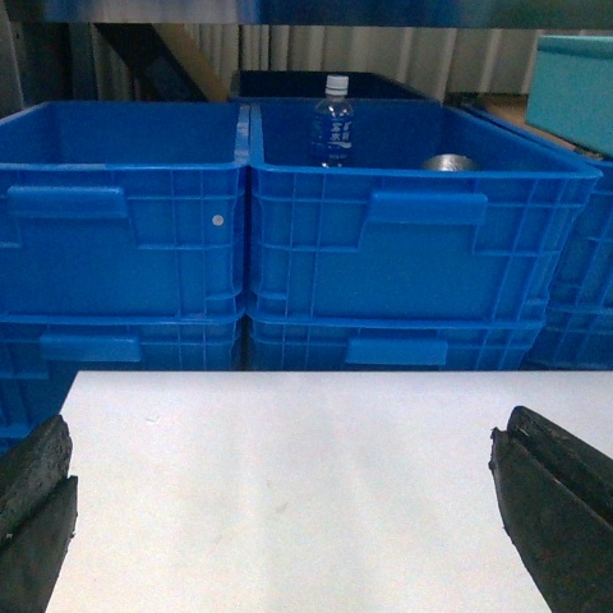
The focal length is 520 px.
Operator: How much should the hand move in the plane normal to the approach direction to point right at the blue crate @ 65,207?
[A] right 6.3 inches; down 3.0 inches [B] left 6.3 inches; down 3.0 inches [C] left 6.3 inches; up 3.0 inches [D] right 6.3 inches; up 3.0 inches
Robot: B
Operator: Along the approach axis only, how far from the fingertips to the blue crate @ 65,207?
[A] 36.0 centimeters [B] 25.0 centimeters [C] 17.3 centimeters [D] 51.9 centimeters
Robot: A
